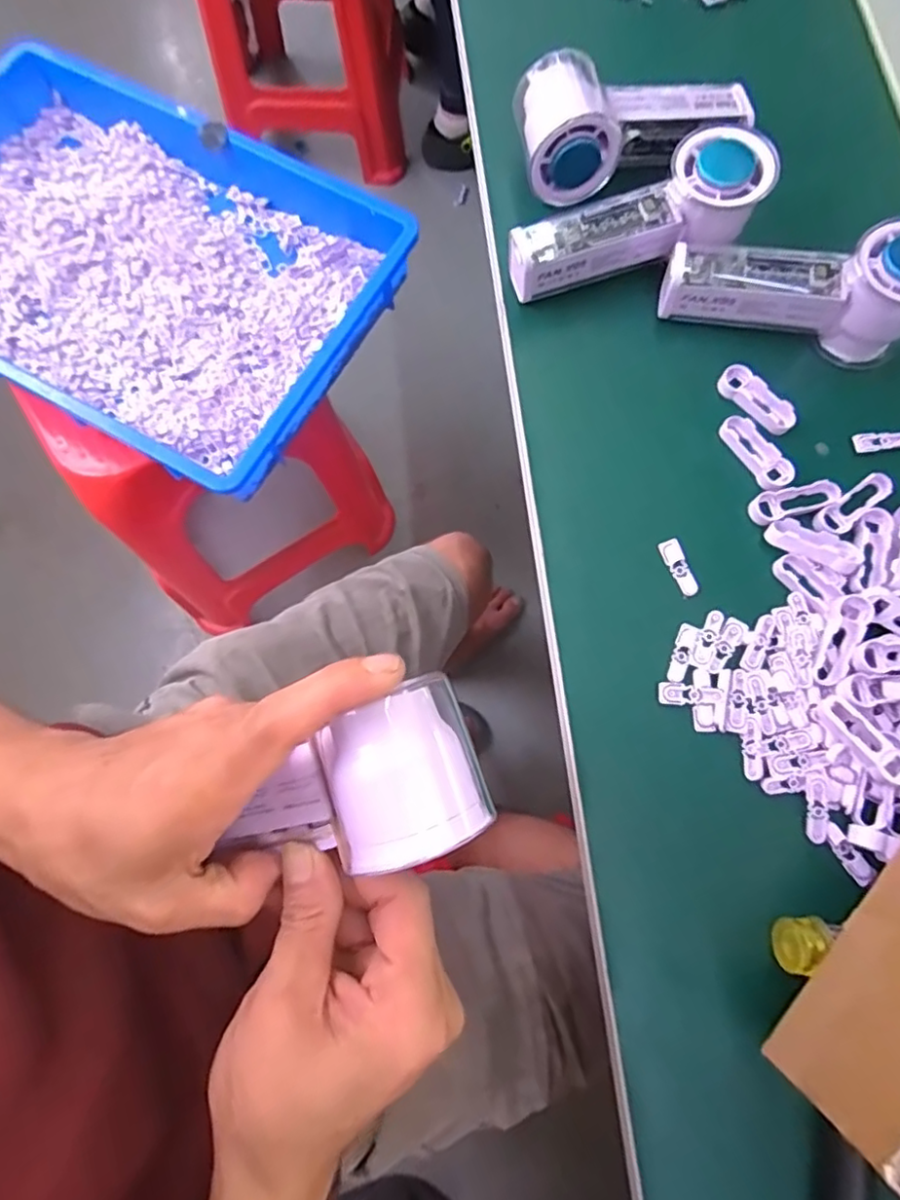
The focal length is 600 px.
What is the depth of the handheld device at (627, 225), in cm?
36.6
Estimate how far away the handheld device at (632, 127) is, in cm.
39.3
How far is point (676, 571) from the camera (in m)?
0.342
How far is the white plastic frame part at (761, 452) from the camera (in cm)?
36.2
